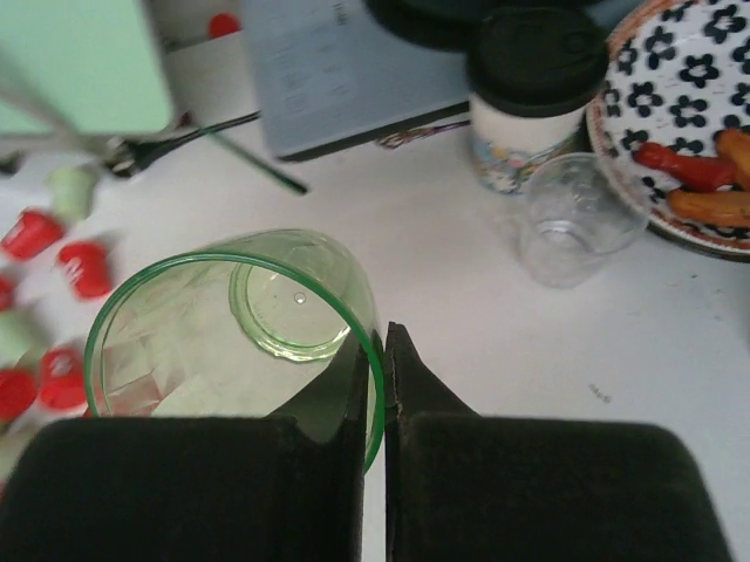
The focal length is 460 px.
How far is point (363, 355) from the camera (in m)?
0.114
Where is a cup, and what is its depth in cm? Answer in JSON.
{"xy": [579, 221], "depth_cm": 33.9}
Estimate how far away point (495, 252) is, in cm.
35.8
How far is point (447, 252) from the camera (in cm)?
36.4
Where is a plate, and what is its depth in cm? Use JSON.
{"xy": [675, 88], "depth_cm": 34.2}
